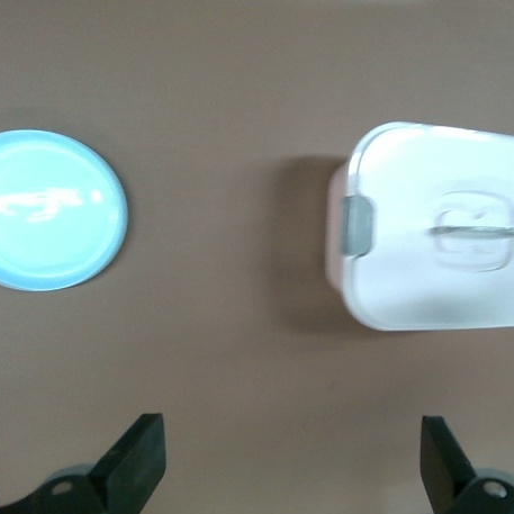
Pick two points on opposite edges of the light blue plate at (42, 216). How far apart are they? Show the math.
True size ≈ 18.4 cm
Edge pixels: (41, 132), (41, 290)
Size in pixels = 290 - 132 = 158 px
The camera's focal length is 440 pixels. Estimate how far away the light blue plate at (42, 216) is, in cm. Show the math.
Depth = focal length * true size / size in pixels = 440 * 18.4 / 158 = 51.2 cm
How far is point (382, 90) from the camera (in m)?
0.631
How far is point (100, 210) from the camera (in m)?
0.528
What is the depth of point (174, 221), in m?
0.566
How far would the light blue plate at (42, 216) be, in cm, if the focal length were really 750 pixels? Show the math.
Depth = focal length * true size / size in pixels = 750 * 18.4 / 158 = 87.3 cm
